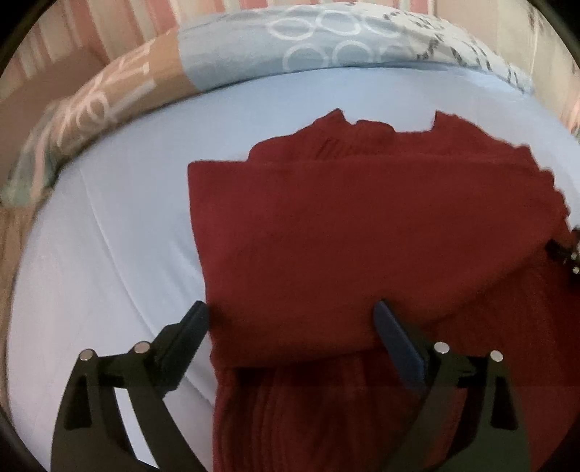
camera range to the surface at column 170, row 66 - 308 millimetres.
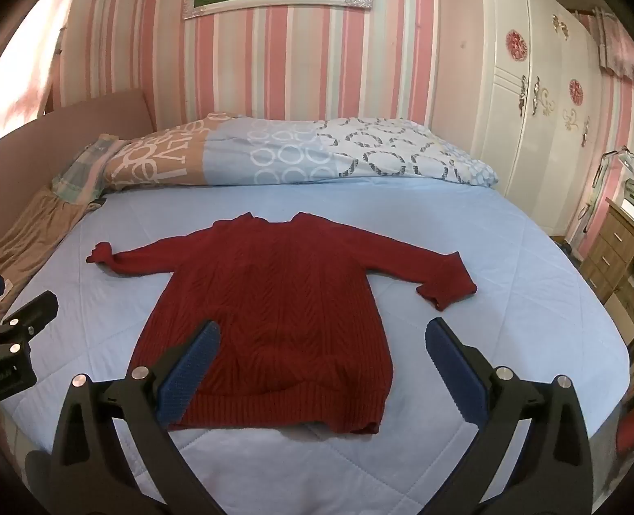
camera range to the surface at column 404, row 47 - 1236 millimetres.
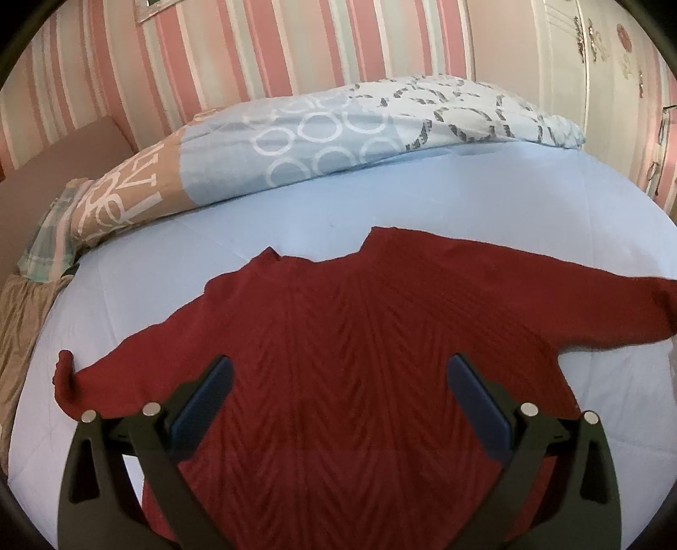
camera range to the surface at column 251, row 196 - 533 millimetres.
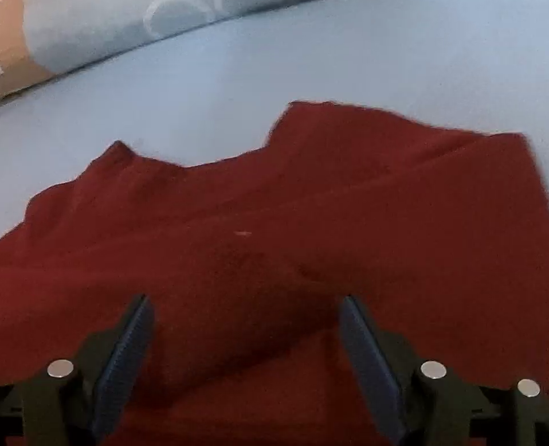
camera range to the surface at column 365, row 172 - 203 millimetres.
